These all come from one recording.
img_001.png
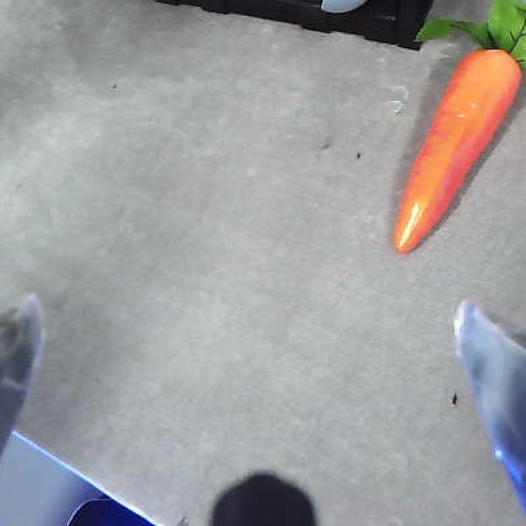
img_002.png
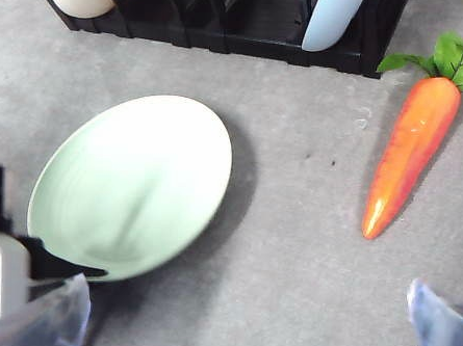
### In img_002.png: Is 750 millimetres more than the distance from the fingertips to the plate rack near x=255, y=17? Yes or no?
yes

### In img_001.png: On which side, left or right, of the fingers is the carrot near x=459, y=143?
right

